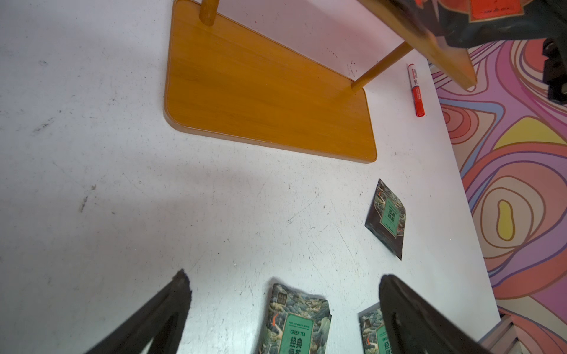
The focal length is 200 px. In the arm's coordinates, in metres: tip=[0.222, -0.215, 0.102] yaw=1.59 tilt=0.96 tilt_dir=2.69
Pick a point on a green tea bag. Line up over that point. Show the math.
Green tea bag: pixel (298, 322)
Where the gripper would land: (226, 271)
Error right in the picture ≈ 0.069 m
Error up in the picture ≈ -0.043 m
Picture right, in the arm's axes = (cos(yaw), sin(yaw)) = (cos(1.59), sin(1.59)) = (-0.019, 1.000)
Picture up, in the arm's axes = (-sin(yaw), cos(yaw)) = (-1.000, -0.019)
Move = error right × picture right + error up × picture up = 0.069 × (-0.019, 1.000) + (-0.043) × (-1.000, -0.019) = (0.042, 0.070) m
Target = tip + move = (0.222, -0.215) + (0.042, 0.070) = (0.264, -0.145) m
Length of the move = √(0.042² + 0.070²) = 0.082 m
Already lined up (within 0.02 m)? 0.082 ≥ 0.02, so no
